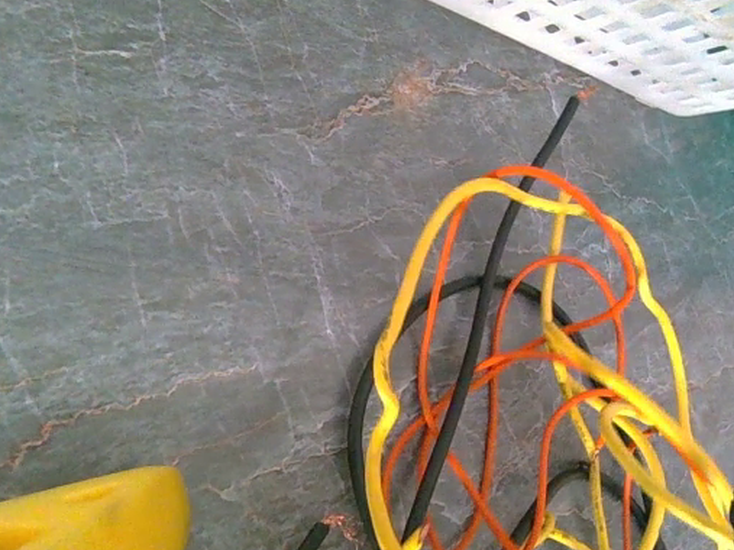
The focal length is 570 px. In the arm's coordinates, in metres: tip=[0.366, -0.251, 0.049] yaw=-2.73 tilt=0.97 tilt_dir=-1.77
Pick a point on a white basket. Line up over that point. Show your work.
White basket: at (682, 10)
Going straight down, the gripper lands at: (362, 490)
Gap right in the picture ≈ 0.061 m
Gap up in the picture ≈ 0.115 m
Picture right, in the arm's axes = (cos(yaw), sin(yaw)) = (cos(-2.73), sin(-2.73)) = (-0.916, -0.400)
Picture up, in the arm's axes = (-sin(yaw), cos(yaw)) = (0.400, -0.916)
Move = gap right · picture right + gap up · picture up = 0.061 · (-0.916, -0.400) + 0.115 · (0.400, -0.916) = (-0.010, -0.130) m
New position = tip + move = (0.366, -0.251) + (-0.010, -0.130) = (0.356, -0.381) m
Length of the move = √((-0.010)² + (-0.130)²) = 0.130 m
Lined up before moving (within 0.02 m)? 0.130 ≥ 0.02, so no
